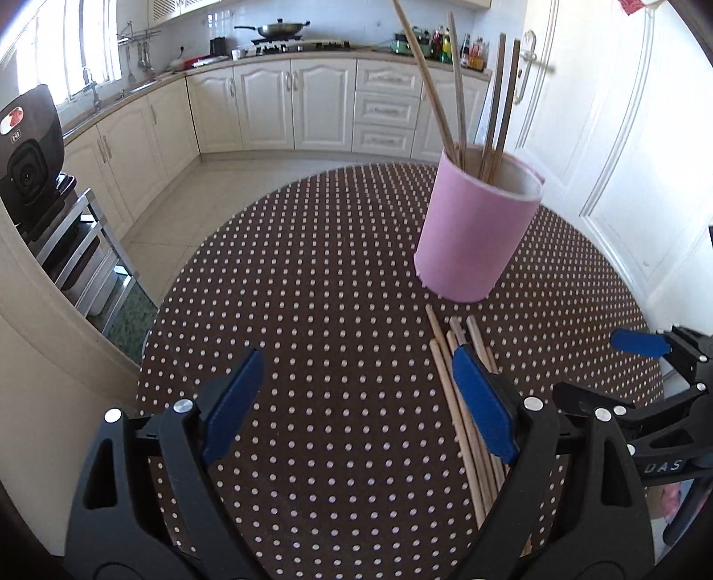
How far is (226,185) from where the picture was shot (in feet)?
5.110

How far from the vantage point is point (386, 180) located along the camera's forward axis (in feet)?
1.140

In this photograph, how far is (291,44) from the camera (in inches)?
50.71

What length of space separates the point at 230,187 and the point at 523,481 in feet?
6.018

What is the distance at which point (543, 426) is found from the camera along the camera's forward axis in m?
0.057

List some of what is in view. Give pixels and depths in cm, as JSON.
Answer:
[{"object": "loose chopsticks", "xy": [446, 384], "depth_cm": 17.7}, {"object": "round brown polka-dot table", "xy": [312, 290], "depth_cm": 22.7}]

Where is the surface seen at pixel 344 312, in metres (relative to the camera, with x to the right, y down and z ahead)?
(-0.012, 0.028, 0.216)

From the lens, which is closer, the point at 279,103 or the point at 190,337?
the point at 190,337

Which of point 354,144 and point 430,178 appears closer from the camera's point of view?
point 430,178

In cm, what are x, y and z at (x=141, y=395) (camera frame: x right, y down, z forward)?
(-17.0, 9.2, 14.9)

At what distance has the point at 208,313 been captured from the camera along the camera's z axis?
0.669 feet

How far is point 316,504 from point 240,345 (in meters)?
0.125

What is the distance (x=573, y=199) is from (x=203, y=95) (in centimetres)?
210.2

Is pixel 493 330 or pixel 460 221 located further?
pixel 493 330

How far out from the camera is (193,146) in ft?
5.318

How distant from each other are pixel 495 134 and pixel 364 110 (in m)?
1.618

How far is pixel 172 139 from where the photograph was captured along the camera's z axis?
135.7cm

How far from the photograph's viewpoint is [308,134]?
65.44 inches
